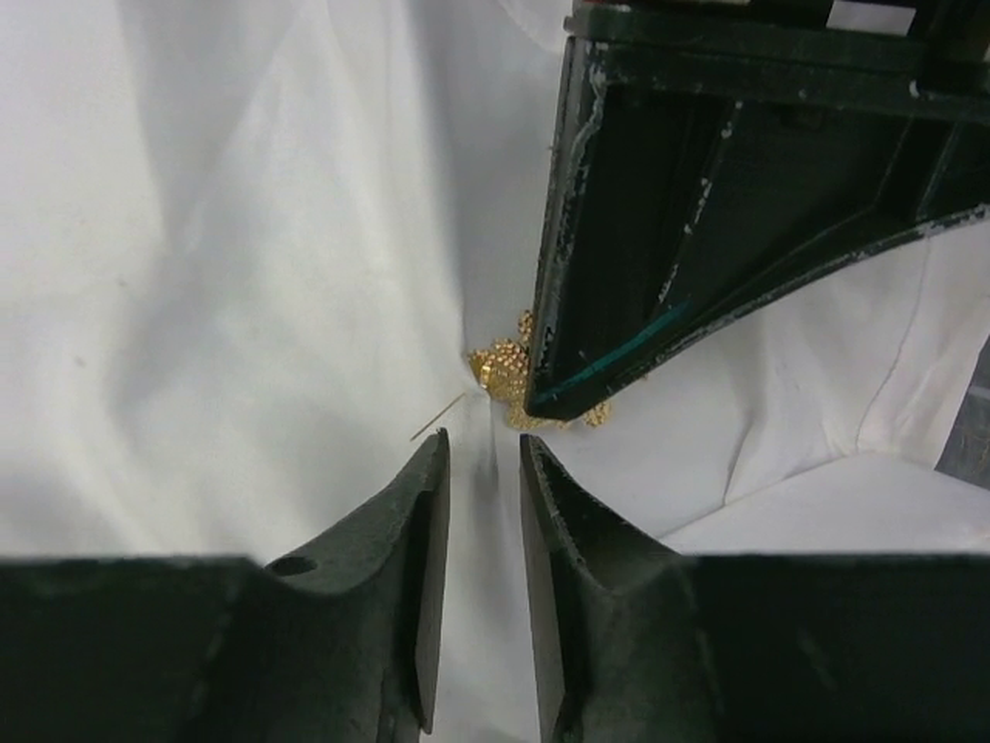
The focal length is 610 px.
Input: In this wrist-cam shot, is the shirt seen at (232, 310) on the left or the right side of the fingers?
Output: left
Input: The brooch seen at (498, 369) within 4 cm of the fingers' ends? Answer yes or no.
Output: yes
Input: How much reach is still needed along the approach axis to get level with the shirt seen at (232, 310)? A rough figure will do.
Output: about 3 cm
